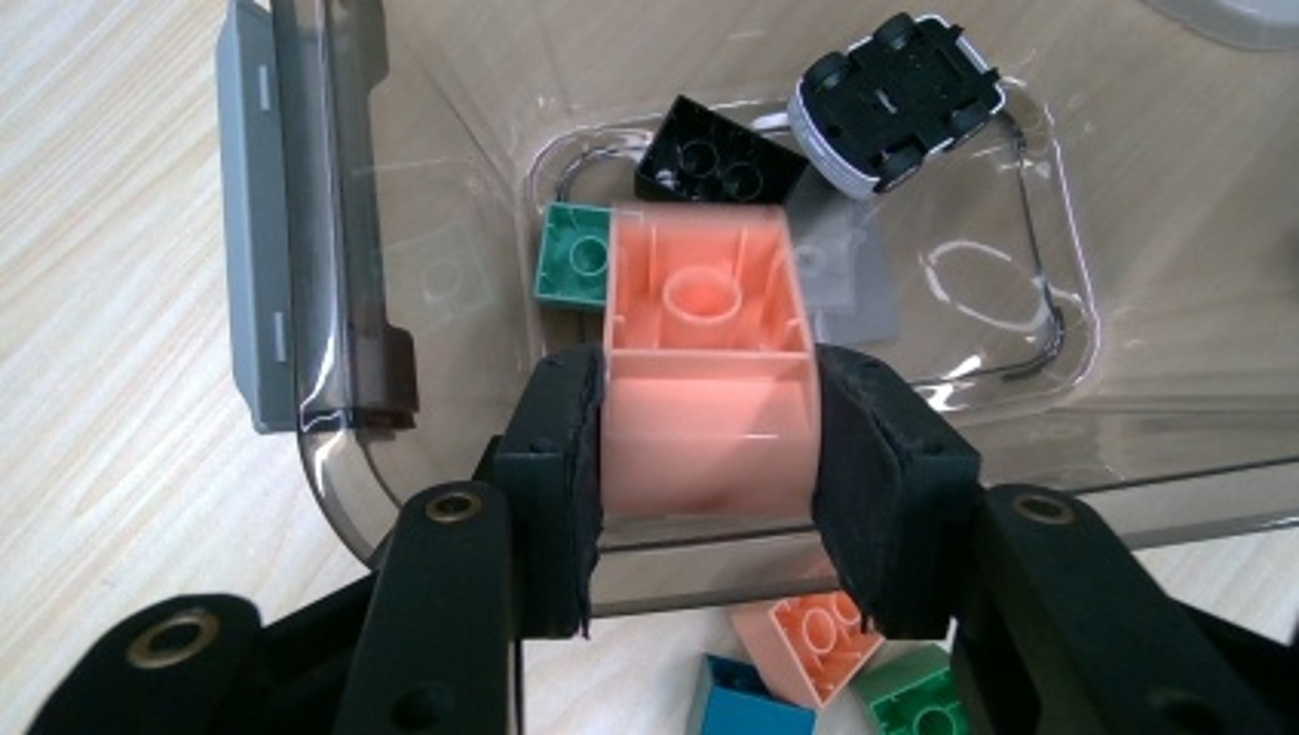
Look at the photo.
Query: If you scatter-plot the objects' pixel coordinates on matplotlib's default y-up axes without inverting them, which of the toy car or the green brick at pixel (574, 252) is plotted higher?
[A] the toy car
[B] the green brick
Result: [B]
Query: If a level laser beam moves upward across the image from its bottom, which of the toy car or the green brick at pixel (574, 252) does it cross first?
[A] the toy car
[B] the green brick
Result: [B]
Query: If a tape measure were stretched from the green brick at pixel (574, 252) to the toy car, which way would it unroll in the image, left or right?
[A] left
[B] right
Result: [B]
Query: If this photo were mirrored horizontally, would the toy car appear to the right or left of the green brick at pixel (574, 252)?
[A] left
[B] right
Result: [A]
